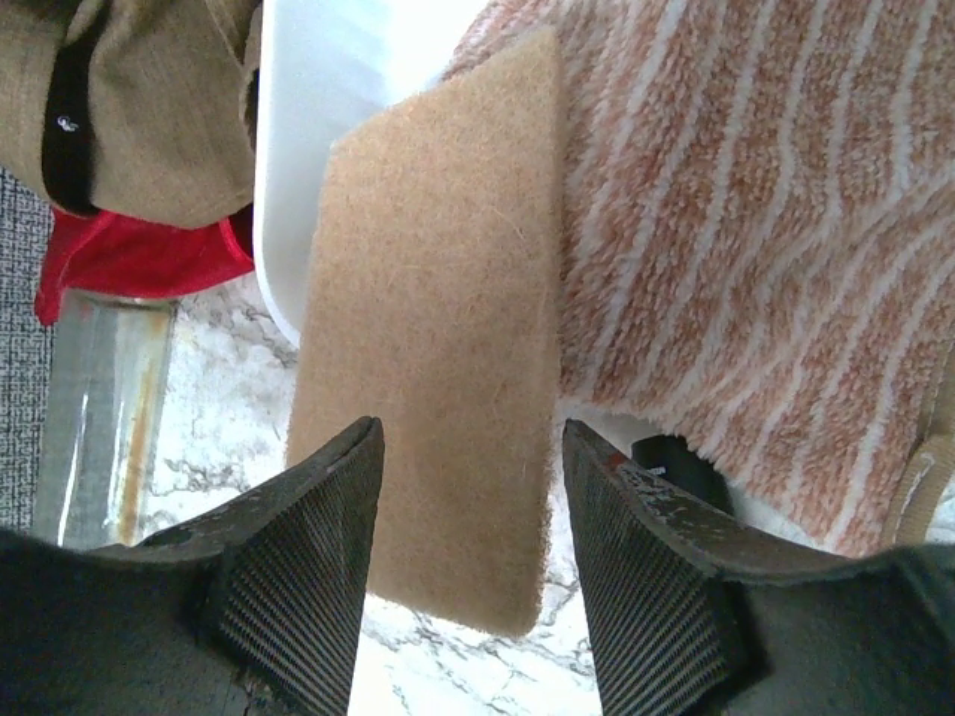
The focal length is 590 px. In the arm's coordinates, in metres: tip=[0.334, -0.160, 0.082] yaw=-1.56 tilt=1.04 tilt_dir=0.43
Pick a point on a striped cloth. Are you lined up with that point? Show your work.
Striped cloth: pixel (761, 217)
Spot straight below the gripper: (453, 430)
Offset right in the image ≈ 0.071 m
Offset up in the image ≈ 0.048 m
Image right, in the arm's axes = (cos(yaw), sin(yaw)) = (cos(-1.56), sin(-1.56)) = (0.011, -1.000)
Image up, in the arm's axes = (-sin(yaw), cos(yaw)) = (1.000, 0.011)
Move = offset right × image right + offset up × image up = 0.071 × (0.011, -1.000) + 0.048 × (1.000, 0.011) = (0.049, -0.070) m
Target = tip + move = (0.334, -0.160) + (0.049, -0.070) = (0.383, -0.230) m
Length of the move = √(0.049² + (-0.070)²) = 0.085 m
Lined up (within 0.02 m)? 0.085 ≥ 0.02, so no
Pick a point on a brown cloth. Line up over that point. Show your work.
Brown cloth: pixel (429, 336)
Spot straight below the gripper: (453, 430)
Offset right in the image ≈ -0.010 m
Offset up in the image ≈ 0.025 m
Image right, in the arm's axes = (cos(yaw), sin(yaw)) = (cos(-1.56), sin(-1.56)) = (0.011, -1.000)
Image up, in the arm's axes = (-sin(yaw), cos(yaw)) = (1.000, 0.011)
Move = offset right × image right + offset up × image up = -0.010 × (0.011, -1.000) + 0.025 × (1.000, 0.011) = (0.025, 0.010) m
Target = tip + move = (0.334, -0.160) + (0.025, 0.010) = (0.359, -0.150) m
Length of the move = √(0.025² + 0.010²) = 0.027 m
Lined up before the move (within 0.02 m)? 0.027 ≥ 0.02, so no
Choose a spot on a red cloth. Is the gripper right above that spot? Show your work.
Red cloth: pixel (114, 254)
Spot straight below the gripper: (453, 430)
Offset right in the image ≈ -0.313 m
Offset up in the image ≈ 0.094 m
Image right, in the arm's axes = (cos(yaw), sin(yaw)) = (cos(-1.56), sin(-1.56)) = (0.011, -1.000)
Image up, in the arm's axes = (-sin(yaw), cos(yaw)) = (1.000, 0.011)
Move = offset right × image right + offset up × image up = -0.313 × (0.011, -1.000) + 0.094 × (1.000, 0.011) = (0.091, 0.314) m
Target = tip + move = (0.334, -0.160) + (0.091, 0.314) = (0.425, 0.154) m
Length of the move = √(0.091² + 0.314²) = 0.327 m
Lined up (within 0.02 m)? 0.327 ≥ 0.02, so no
